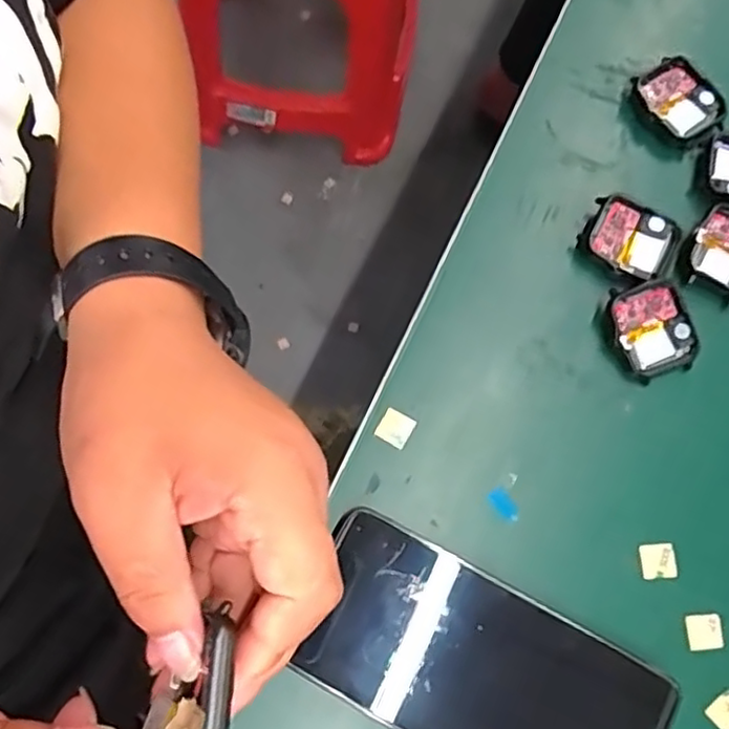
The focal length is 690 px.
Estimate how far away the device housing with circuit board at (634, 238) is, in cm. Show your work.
Edge pixels: (589, 218), (671, 259)
Physical size ≈ 4.6 cm
Size in the image = sqrt((671 - 589)^2 + (259 - 218)^2) = 92 px
Depth = focal length * physical size / size in the image = 690 * 4.6 / 92 = 34.5 cm
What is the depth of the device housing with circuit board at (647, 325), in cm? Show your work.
Edge pixels: (634, 286), (667, 373)
Physical size ≈ 4.5 cm
Size in the image = sqrt((667 - 634)^2 + (373 - 286)^2) = 93 px
Depth = focal length * physical size / size in the image = 690 * 4.5 / 93 = 33.4 cm
